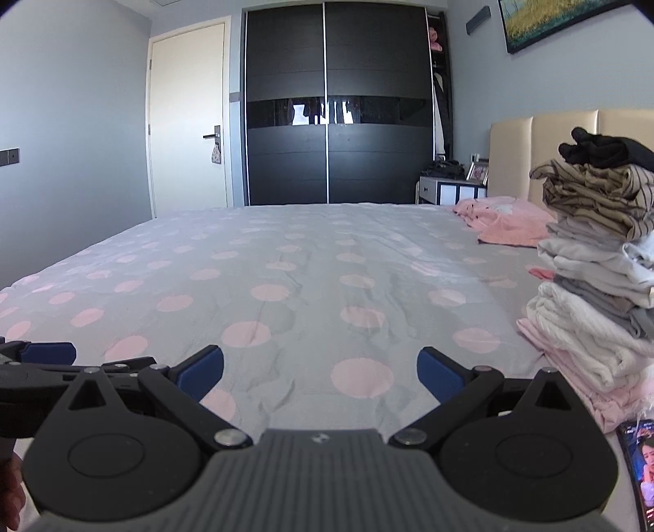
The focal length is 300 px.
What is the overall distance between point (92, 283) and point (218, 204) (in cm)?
206.4

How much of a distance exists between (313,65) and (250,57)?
1.841ft

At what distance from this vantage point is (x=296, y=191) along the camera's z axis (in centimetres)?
250.9

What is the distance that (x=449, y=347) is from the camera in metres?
0.385

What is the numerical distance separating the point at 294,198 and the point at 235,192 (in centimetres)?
51.4

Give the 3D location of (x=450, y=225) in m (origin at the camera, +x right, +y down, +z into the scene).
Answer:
(0.502, -0.198, 1.116)

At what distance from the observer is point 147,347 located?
0.378 meters

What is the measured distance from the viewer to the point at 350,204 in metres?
1.567

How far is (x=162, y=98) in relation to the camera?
2.195 m

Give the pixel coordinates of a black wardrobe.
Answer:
(327,107)

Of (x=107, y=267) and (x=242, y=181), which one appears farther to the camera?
(x=242, y=181)

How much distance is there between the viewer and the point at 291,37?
6.605ft

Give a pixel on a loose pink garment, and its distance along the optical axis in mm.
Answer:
(507,221), 941 mm

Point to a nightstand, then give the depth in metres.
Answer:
(450, 190), 1.690 metres

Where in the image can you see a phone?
(640,471)

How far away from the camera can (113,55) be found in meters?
1.558

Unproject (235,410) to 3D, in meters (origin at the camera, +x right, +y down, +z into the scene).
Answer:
(-0.089, 0.137, 0.286)

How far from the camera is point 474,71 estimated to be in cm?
165.5

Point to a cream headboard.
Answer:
[544,156]

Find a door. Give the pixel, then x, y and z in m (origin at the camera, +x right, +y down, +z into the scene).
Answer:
(188, 119), at (-1.169, -1.381, 2.269)

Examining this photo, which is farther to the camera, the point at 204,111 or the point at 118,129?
the point at 204,111

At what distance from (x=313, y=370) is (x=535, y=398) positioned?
11.99 inches

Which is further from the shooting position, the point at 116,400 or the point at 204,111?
the point at 204,111
